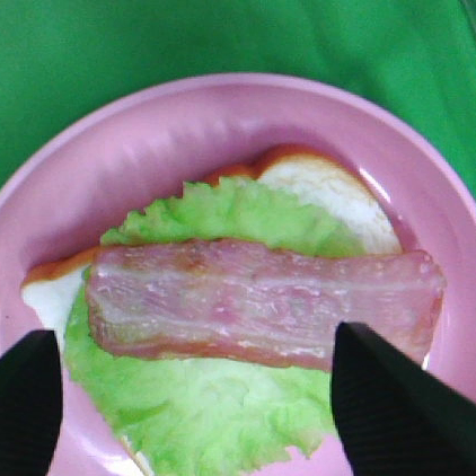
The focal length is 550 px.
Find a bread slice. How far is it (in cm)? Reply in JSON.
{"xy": [297, 169], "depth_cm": 20.3}
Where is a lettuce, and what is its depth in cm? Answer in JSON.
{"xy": [209, 419], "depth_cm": 21.1}
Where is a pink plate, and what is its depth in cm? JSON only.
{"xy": [129, 153], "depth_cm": 21.0}
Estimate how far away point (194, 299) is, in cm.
19.7
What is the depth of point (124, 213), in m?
0.22
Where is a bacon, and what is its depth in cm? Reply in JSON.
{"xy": [223, 299], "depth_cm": 19.8}
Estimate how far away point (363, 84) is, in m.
0.23
